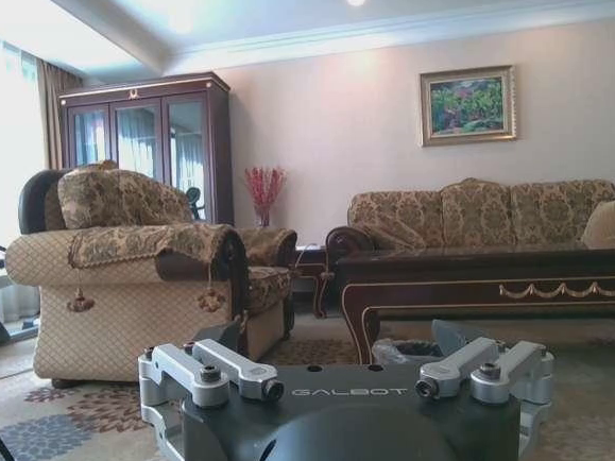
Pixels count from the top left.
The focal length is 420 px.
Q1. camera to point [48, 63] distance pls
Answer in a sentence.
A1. It's 3.91 m away.

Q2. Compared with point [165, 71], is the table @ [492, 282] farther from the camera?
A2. No

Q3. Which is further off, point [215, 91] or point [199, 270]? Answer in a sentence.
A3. Point [215, 91] sits farther back.

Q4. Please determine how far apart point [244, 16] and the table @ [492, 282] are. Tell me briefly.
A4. Approximately 3.10 m.

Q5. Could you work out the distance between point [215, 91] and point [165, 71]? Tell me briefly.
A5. ~0.84 m

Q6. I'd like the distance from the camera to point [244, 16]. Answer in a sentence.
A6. It's roughly 3.57 m from the lens.

